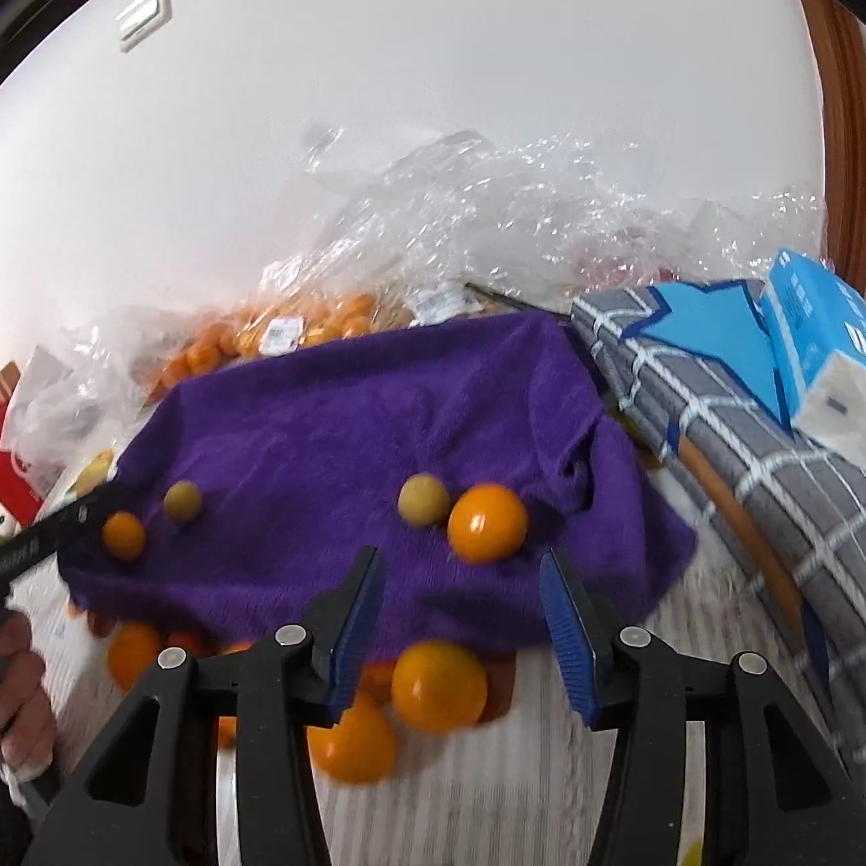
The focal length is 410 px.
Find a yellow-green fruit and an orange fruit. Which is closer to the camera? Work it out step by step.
Yellow-green fruit: at (422, 500), depth ~ 18.3 cm
Orange fruit: at (488, 521), depth ~ 15.8 cm
Comparison: 15.8 < 18.3
Closer: orange fruit
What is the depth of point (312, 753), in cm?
10.9
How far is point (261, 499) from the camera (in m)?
0.228
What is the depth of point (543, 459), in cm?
19.2
